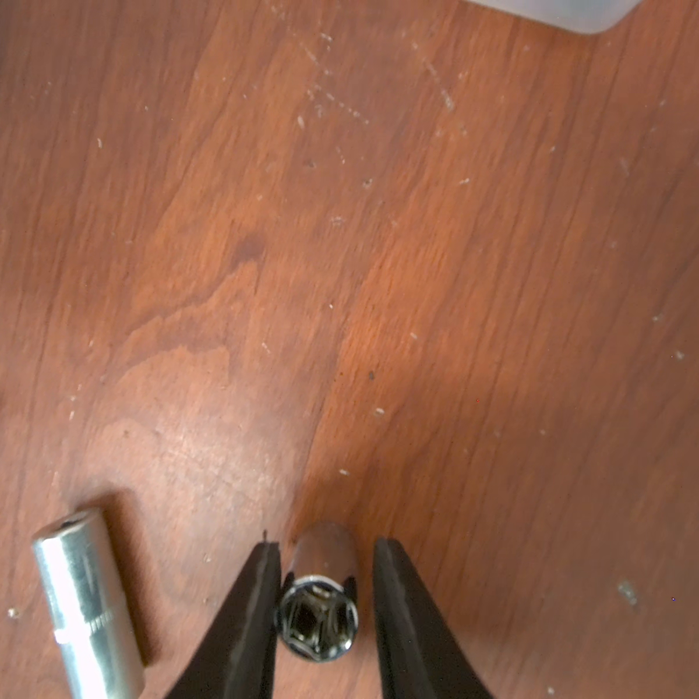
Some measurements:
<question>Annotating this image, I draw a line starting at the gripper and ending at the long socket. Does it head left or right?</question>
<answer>Left</answer>
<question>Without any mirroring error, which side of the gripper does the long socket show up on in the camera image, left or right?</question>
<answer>Left</answer>
